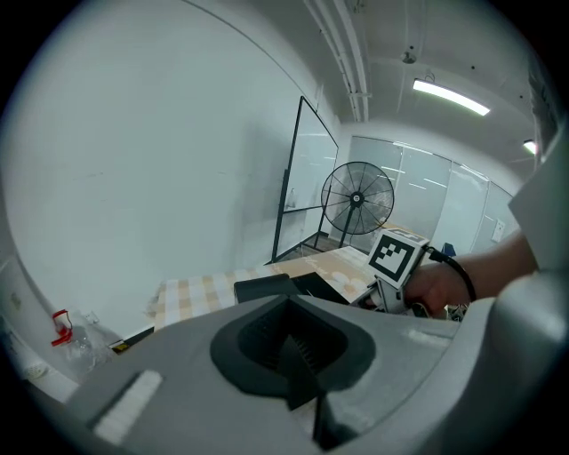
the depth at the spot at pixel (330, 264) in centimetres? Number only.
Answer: 55.1
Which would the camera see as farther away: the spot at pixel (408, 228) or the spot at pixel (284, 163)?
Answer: spot at pixel (408, 228)
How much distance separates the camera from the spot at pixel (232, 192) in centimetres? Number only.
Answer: 92.0
